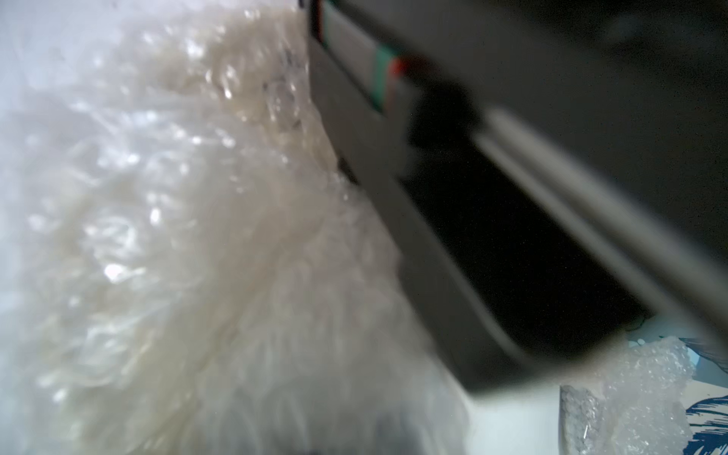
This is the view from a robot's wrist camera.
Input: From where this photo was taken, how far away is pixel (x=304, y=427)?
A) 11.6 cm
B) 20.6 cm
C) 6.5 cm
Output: C)
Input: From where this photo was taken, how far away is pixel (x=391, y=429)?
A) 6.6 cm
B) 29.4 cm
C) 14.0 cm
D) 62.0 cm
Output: A)
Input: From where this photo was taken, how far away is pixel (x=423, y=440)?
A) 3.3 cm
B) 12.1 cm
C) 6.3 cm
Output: C)
